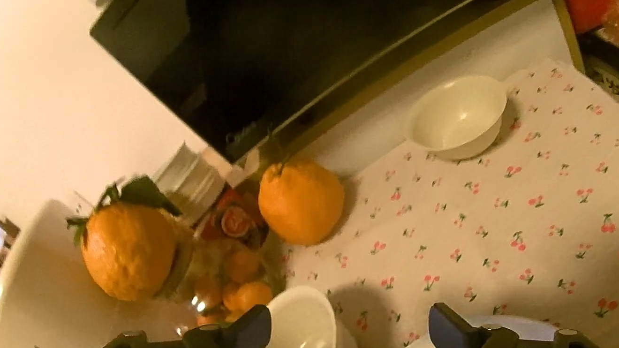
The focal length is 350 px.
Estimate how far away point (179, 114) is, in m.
0.323
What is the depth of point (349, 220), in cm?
39.1
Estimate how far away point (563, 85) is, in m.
0.299
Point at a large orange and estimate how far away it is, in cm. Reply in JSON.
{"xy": [301, 197], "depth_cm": 35.4}
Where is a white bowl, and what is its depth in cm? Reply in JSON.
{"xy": [455, 121], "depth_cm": 36.4}
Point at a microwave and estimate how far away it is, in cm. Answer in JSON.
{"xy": [259, 7], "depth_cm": 26.4}
